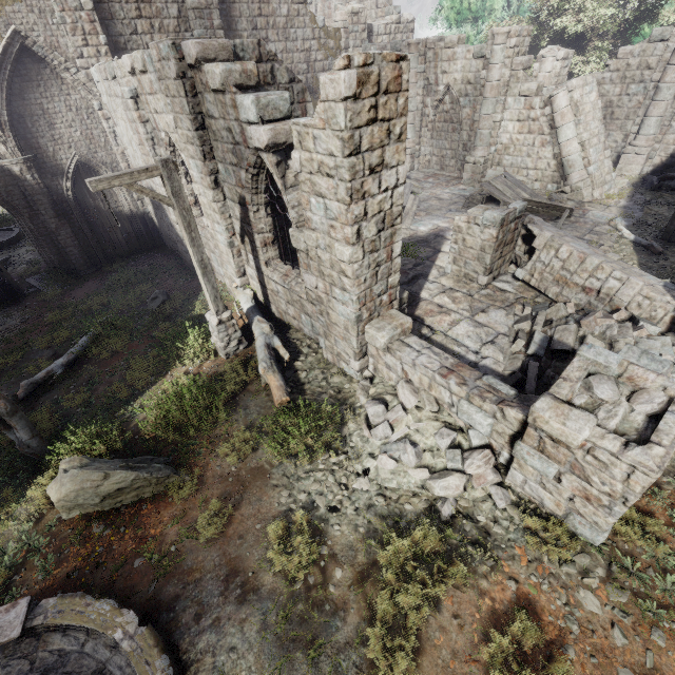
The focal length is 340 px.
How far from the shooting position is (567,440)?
13.7 ft

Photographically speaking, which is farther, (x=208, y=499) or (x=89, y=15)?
(x=89, y=15)

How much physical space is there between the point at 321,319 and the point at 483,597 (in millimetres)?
5525

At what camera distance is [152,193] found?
256 inches

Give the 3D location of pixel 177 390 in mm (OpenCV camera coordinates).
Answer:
(-3564, 1188, 7527)

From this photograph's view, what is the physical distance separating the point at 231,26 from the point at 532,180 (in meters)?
16.0

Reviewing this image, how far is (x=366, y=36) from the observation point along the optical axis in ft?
66.2

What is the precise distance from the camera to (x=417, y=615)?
420 cm

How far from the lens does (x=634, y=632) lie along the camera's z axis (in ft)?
13.1

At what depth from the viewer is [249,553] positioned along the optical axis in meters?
5.09

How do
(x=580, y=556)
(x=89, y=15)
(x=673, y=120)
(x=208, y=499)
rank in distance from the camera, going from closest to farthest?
(x=580, y=556), (x=208, y=499), (x=89, y=15), (x=673, y=120)

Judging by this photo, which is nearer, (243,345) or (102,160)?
(243,345)

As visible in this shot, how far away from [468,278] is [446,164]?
12550 millimetres

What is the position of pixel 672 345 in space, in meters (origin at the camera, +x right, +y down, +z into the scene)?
(6.57, 0.16, 6.62)

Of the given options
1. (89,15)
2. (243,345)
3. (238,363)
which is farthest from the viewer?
(89,15)

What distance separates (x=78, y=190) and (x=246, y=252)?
10809 millimetres

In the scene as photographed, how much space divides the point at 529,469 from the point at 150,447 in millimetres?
7022

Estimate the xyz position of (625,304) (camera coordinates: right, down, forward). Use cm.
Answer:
(657, -76, 768)

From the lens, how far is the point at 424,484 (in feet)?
18.2

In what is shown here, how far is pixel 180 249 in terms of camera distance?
47.6ft

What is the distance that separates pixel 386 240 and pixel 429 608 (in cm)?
555

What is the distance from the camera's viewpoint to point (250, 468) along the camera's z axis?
6262 mm

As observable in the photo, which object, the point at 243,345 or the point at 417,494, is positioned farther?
the point at 243,345
